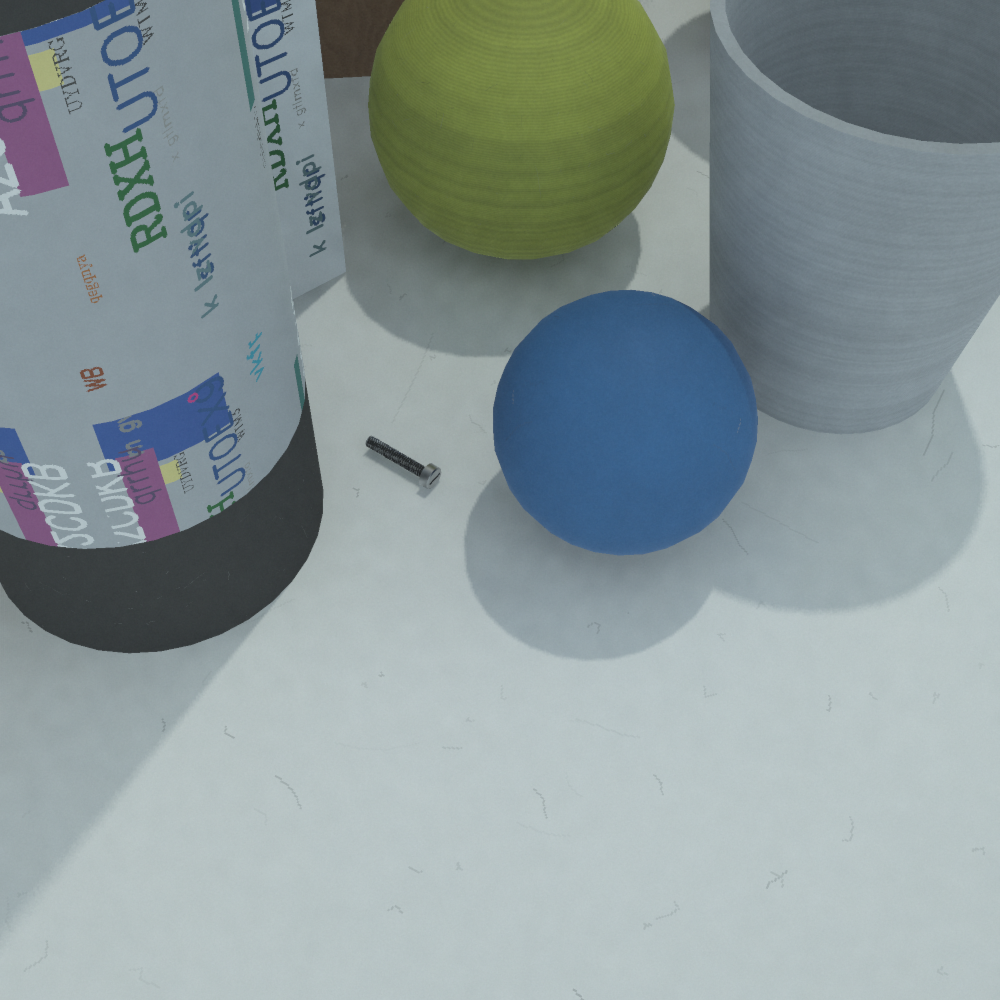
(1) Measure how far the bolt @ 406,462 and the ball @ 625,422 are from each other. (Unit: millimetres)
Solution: 70
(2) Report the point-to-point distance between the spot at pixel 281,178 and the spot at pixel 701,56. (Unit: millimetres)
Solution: 160
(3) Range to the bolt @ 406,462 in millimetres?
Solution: 314
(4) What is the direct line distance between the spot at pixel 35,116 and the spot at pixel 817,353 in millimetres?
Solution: 180
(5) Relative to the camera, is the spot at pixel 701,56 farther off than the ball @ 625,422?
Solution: yes
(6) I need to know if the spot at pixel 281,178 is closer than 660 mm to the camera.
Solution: yes
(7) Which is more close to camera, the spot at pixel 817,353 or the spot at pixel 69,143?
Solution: spot at pixel 69,143
